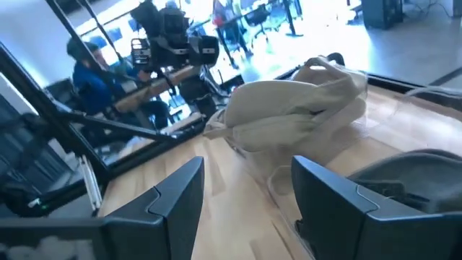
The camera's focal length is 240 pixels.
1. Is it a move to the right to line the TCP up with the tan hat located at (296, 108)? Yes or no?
Yes.
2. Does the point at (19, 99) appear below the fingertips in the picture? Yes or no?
No.
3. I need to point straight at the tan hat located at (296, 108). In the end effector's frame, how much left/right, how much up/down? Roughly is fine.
8 cm to the right / 3 cm down.
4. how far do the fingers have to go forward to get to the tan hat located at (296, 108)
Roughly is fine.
23 cm.
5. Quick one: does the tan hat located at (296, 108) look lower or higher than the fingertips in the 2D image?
Higher.
